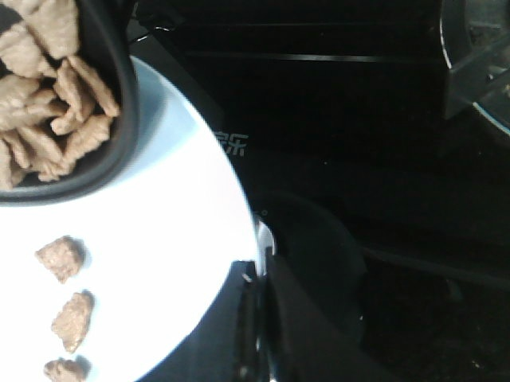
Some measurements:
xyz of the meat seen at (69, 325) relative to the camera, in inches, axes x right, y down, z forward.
(-2.7, 2.1, 5.9)
